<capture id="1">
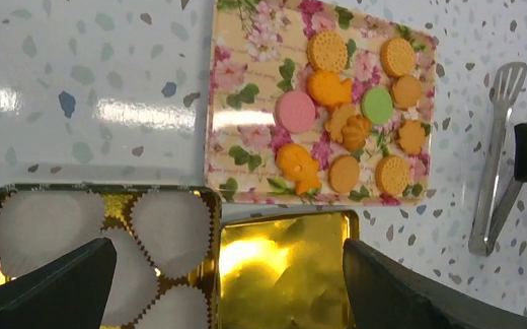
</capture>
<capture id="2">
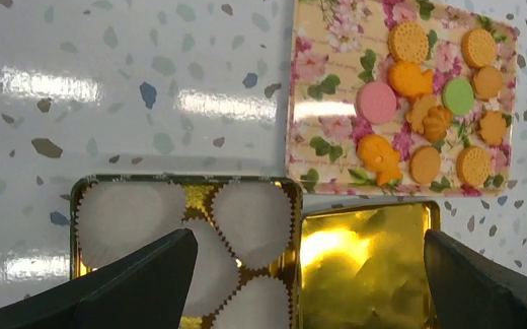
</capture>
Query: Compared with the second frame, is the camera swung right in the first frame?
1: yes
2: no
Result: 1
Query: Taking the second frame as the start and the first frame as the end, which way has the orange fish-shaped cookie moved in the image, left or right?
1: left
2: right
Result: 1
